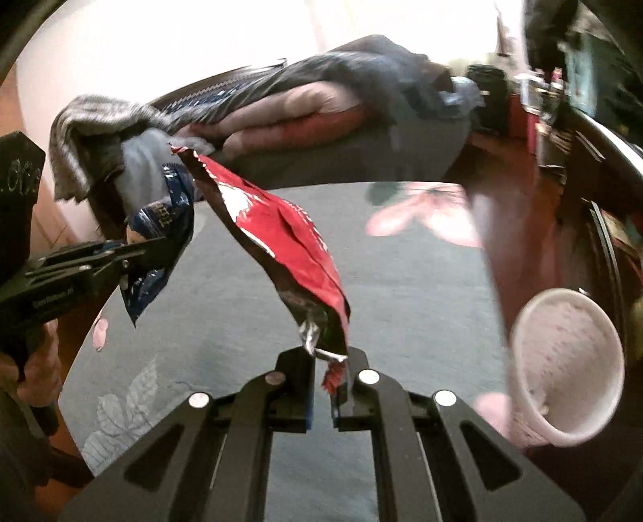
What's the depth to the point at (135, 268)? Say it as you would aloud.
=> Twelve centimetres
What's the depth to the point at (148, 90)? Say it as you would aloud.
=> One hundred thirty-two centimetres
What's the depth to the point at (508, 140)? Say it as you would aloud.
=> One hundred sixty-eight centimetres
What's the depth to the point at (232, 84)? Say it as you would aloud.
=> One hundred eighty-eight centimetres
What's the depth to the point at (148, 355)? Say it as you would aloud.
=> Twenty-two centimetres
What's the depth to the point at (496, 278)? Say it as you would aloud.
=> Seventy-nine centimetres
Estimate the distance that separates the point at (232, 84) and the point at (508, 140). Say it as you would aloud.
=> Two hundred eighty-one centimetres
distance camera the point at (502, 247)
Say it as you would aloud.
=> Eighty-nine centimetres
